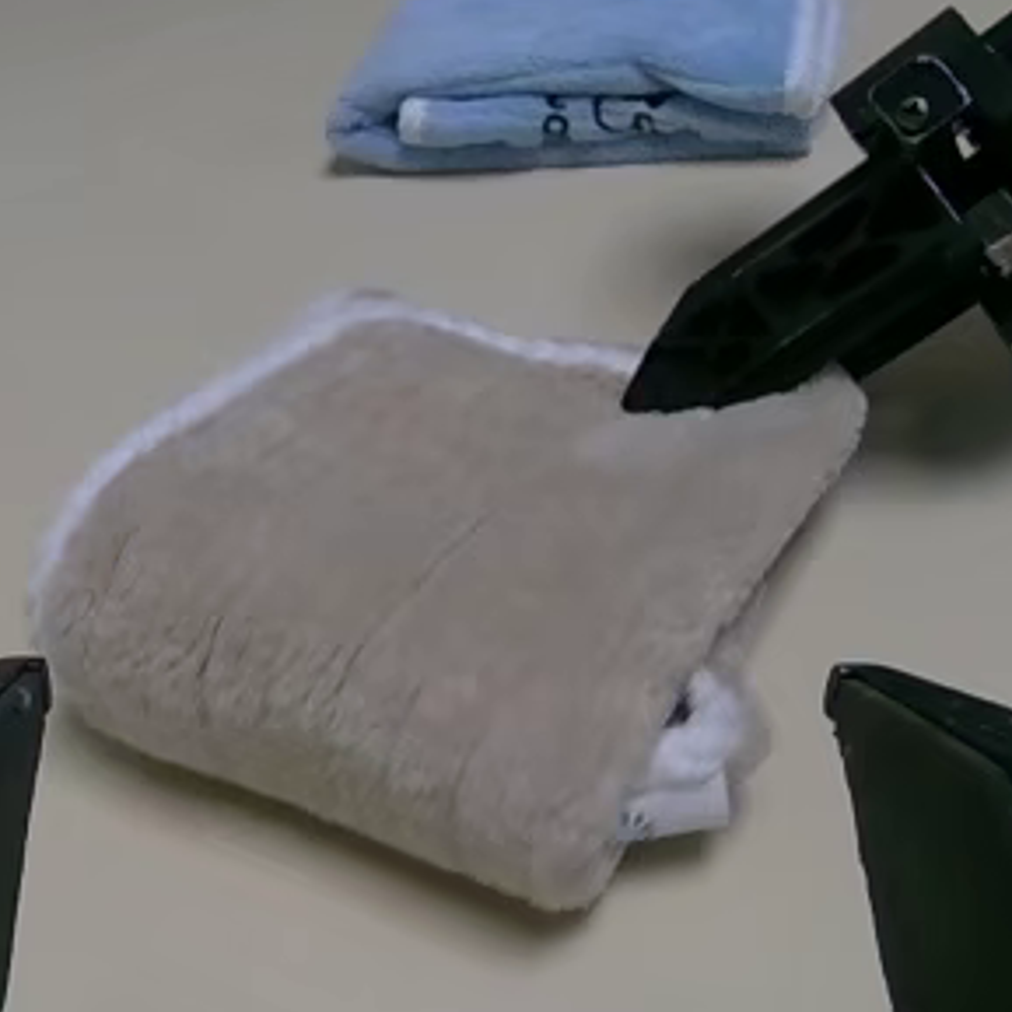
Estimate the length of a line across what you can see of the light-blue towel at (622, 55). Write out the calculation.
True span ~ 15.7 cm
Opposite edges: (363, 62), (836, 50)
Apparent span = sqrt((836 - 363)**2 + (62 - 50)**2) = 473 px
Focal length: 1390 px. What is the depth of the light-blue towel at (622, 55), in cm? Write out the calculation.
Distance = focal length * true span / apparent span = 1390 * 15.7 / 473 = 46.1 cm
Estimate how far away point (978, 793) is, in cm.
9.3
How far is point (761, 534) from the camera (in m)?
0.25
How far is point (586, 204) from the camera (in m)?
0.44
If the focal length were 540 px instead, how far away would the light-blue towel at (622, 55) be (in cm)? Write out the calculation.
Distance = focal length * true span / apparent span = 540 * 15.7 / 473 = 17.9 cm
